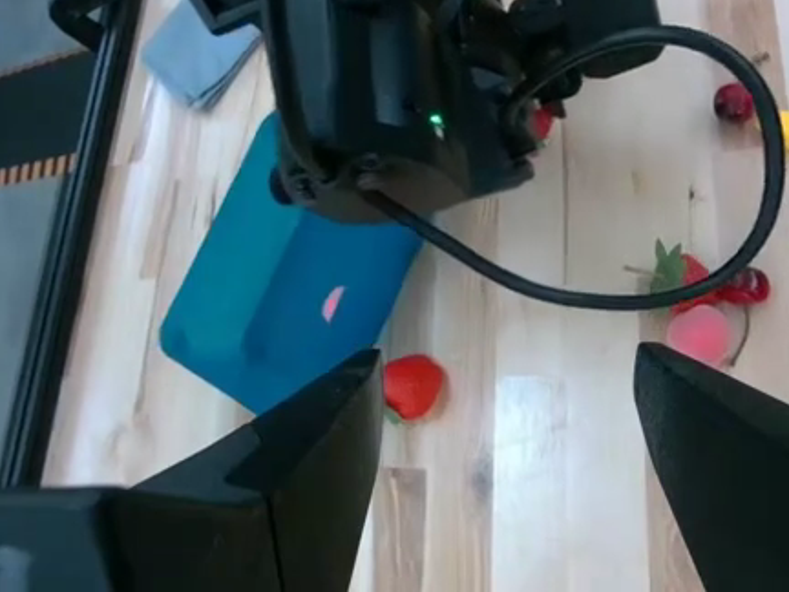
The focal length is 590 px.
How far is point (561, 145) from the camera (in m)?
0.393
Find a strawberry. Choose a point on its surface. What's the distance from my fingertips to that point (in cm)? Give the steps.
Where the fingertips would meet: at (506, 372), depth ≈ 11.0 cm
Strawberry: at (415, 375), depth ≈ 36.4 cm
Forward = object depth − fingertip depth = 36.4 − 11.0 = 25.4 cm
Right of the fingertips ≈ -3.2 cm
Down from the fingertips ≈ 4.6 cm
Straight-line distance = √(forward² + right² + down²) = √(25.4² + (-3.2)² + 4.6²) = 26.0 cm
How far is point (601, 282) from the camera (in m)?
0.359
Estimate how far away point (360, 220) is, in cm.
22.7
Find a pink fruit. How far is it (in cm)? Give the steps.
Position in the image: (694, 337)
Edge pixels: (674, 318), (728, 345)
Span in pixels = √((728 − 674)² + (345 − 318)²) = 60 px
Real span ≈ 3.0 cm
Distance = focal length × real span / span in pixels = 590 × 3.0 / 60 = 29.5 cm
